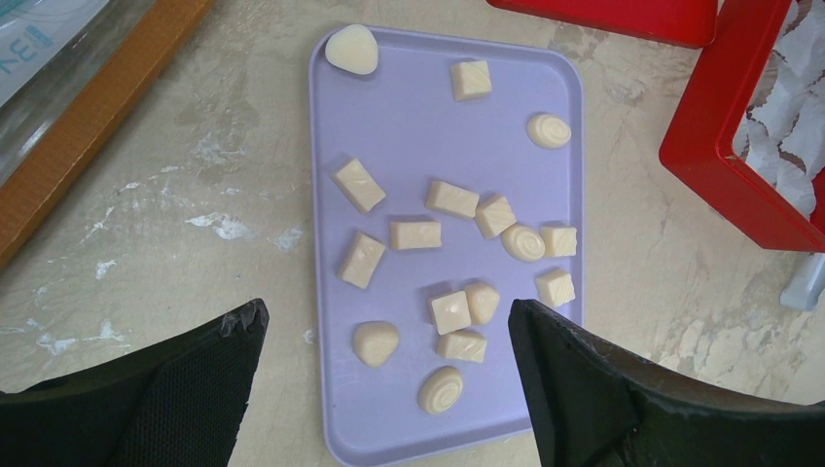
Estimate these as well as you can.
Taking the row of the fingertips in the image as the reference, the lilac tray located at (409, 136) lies above it.
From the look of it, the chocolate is 29.5cm from the camera.
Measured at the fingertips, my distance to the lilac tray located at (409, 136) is 18.2cm.
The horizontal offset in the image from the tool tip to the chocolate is 0.6cm to the right.
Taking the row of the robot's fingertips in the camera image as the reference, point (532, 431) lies below it.
